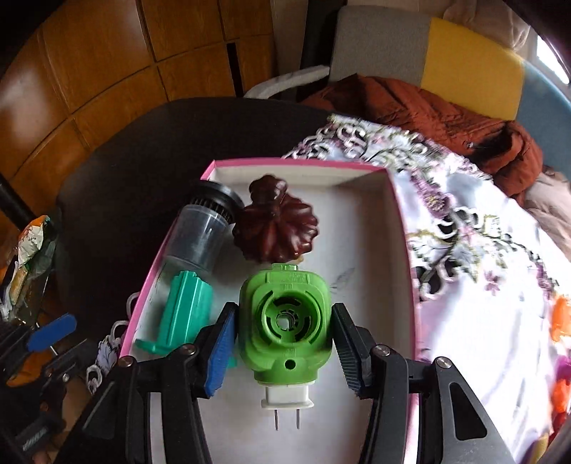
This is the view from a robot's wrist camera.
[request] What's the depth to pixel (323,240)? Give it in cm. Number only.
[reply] 18.3
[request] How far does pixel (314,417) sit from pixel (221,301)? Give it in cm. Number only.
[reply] 10.8
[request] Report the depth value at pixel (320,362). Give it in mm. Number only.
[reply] 98
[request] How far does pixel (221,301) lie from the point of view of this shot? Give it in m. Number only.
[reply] 0.159
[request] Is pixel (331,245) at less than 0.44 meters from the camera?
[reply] Yes
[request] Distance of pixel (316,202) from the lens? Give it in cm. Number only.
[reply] 20.7
